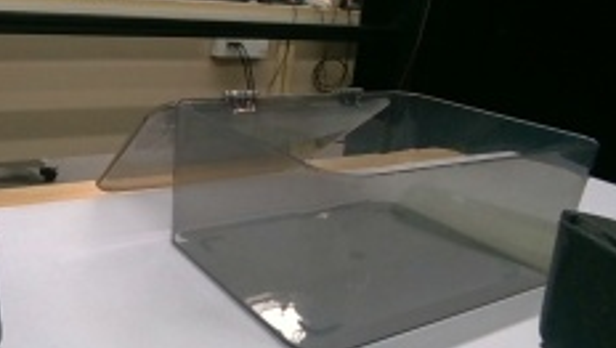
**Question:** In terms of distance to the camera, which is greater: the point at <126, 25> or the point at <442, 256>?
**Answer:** The point at <126, 25>

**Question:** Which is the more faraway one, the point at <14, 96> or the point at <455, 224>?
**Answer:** The point at <14, 96>

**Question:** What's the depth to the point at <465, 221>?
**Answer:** 32.4 cm

